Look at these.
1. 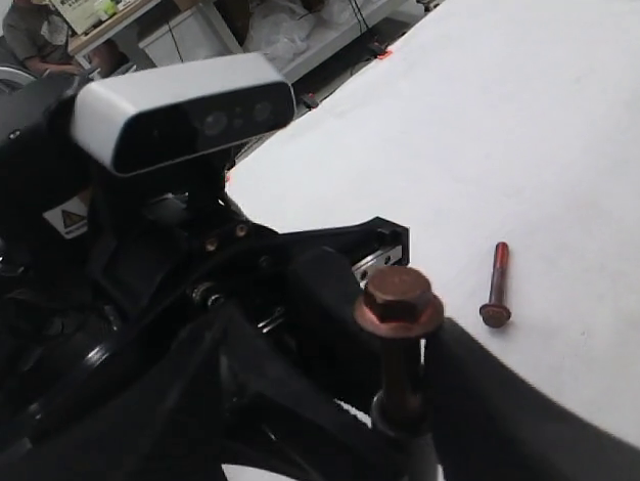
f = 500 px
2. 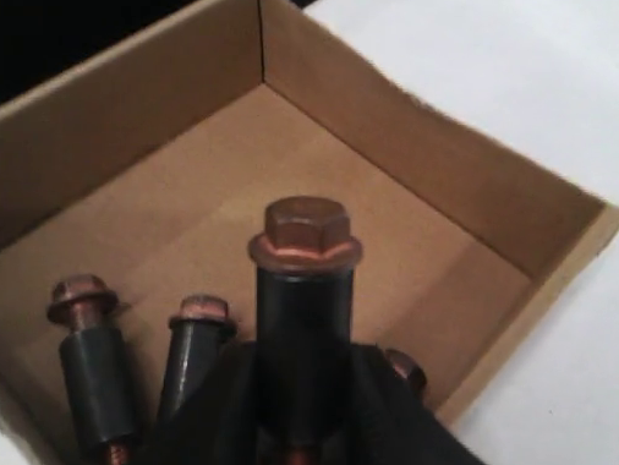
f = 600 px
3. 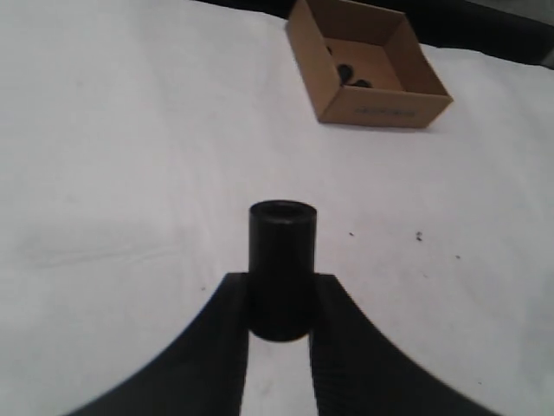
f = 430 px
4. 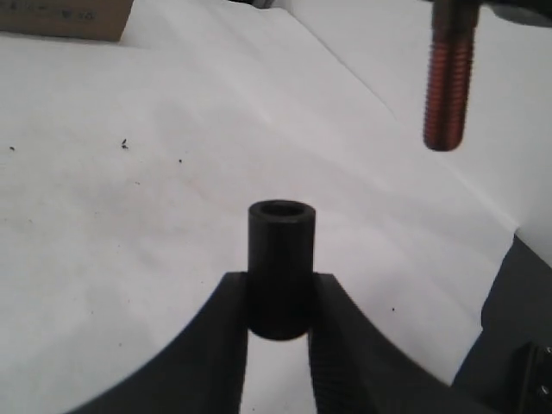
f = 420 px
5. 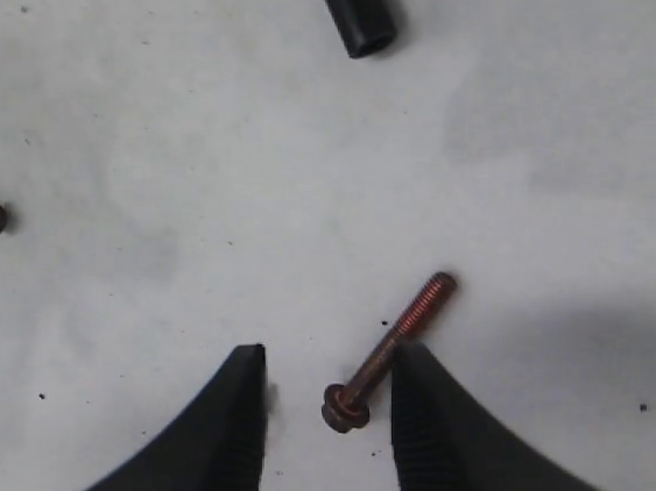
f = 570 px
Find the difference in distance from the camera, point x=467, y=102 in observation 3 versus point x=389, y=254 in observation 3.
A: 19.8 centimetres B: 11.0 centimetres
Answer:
A: 19.8 centimetres
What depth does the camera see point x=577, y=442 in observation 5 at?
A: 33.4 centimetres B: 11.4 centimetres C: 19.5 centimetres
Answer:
C: 19.5 centimetres
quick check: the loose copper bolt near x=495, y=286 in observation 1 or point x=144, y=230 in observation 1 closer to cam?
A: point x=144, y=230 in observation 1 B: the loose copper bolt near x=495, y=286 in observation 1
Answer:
A: point x=144, y=230 in observation 1
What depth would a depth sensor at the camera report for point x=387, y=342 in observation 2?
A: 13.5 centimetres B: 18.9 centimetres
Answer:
B: 18.9 centimetres
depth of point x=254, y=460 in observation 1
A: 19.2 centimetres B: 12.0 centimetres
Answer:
B: 12.0 centimetres
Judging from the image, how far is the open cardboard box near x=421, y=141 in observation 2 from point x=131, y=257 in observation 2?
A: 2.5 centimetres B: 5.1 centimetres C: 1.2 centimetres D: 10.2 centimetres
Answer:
D: 10.2 centimetres
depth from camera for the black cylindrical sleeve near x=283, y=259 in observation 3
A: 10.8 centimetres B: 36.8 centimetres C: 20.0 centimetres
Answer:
A: 10.8 centimetres
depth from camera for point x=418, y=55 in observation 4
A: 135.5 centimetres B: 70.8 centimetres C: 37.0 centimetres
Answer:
B: 70.8 centimetres
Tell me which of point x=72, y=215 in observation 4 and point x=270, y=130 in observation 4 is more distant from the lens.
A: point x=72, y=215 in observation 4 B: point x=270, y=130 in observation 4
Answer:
B: point x=270, y=130 in observation 4
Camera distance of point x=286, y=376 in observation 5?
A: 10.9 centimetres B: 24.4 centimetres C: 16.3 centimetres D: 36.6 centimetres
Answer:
B: 24.4 centimetres
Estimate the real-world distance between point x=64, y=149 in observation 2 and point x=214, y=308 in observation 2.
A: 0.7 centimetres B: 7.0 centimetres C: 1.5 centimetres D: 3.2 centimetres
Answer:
B: 7.0 centimetres
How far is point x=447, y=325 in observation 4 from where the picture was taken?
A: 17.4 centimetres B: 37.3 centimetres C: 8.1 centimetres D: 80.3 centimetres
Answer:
B: 37.3 centimetres
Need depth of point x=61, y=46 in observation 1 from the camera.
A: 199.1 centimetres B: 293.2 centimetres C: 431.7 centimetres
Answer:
B: 293.2 centimetres
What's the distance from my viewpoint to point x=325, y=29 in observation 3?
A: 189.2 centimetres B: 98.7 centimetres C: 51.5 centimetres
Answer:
C: 51.5 centimetres
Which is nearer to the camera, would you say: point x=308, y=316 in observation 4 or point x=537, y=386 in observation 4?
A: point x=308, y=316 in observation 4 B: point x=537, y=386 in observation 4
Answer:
A: point x=308, y=316 in observation 4
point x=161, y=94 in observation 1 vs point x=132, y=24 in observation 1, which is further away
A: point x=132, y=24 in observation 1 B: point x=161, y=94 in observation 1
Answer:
A: point x=132, y=24 in observation 1
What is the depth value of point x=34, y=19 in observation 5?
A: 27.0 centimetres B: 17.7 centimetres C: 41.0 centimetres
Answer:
A: 27.0 centimetres
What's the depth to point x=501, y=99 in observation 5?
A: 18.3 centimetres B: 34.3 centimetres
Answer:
A: 18.3 centimetres
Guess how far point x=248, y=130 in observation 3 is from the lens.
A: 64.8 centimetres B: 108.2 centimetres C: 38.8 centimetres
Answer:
C: 38.8 centimetres
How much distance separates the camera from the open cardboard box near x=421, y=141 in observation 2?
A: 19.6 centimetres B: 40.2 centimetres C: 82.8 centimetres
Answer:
A: 19.6 centimetres
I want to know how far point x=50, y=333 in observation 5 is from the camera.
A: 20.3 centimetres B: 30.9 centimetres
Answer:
B: 30.9 centimetres
